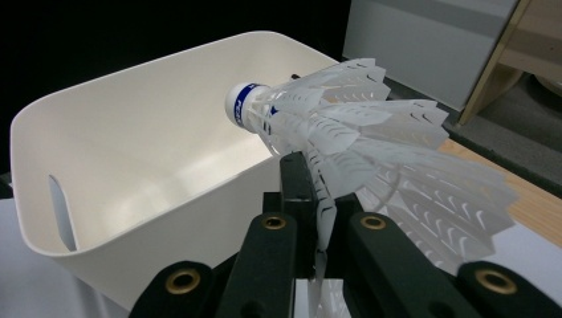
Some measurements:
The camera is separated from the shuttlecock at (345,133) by 116 millimetres.
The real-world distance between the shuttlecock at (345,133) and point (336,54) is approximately 1336 millimetres.
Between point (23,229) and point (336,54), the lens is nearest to point (23,229).
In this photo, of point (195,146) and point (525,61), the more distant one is point (525,61).
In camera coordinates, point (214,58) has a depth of 318 millimetres.
